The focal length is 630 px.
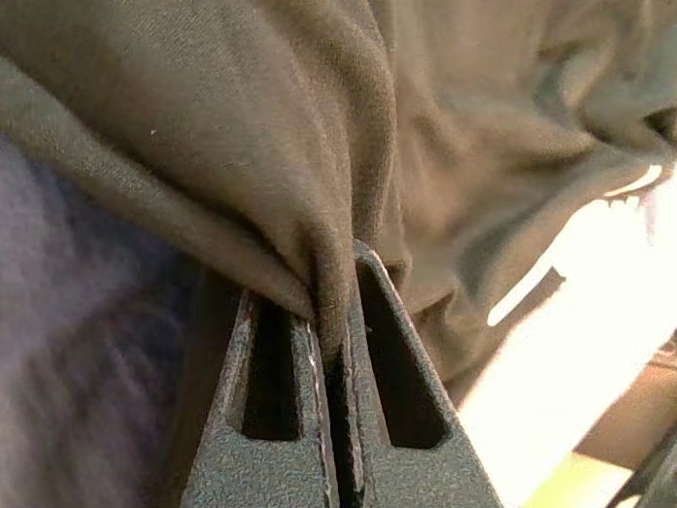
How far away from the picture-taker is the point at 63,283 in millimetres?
151

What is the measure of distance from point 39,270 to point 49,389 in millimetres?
30

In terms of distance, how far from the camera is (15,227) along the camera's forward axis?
14.1 centimetres

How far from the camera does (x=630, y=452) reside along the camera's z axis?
1264 millimetres

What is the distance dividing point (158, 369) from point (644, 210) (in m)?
0.35

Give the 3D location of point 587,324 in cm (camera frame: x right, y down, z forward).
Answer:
(14.0, 4.1, 38.0)

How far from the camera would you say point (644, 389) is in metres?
1.30

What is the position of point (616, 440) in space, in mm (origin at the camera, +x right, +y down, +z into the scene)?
(536, 366, 1295)

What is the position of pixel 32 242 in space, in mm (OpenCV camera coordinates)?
(-74, -3, 144)

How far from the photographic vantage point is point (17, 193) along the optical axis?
14.1cm

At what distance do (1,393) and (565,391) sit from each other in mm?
322

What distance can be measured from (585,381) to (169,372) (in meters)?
0.30

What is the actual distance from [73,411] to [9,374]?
21 millimetres

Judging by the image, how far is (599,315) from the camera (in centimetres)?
38.9

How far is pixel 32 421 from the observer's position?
14.6 centimetres

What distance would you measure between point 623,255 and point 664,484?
0.965ft

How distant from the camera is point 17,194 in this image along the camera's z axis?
0.462 feet

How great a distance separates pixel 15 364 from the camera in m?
0.14
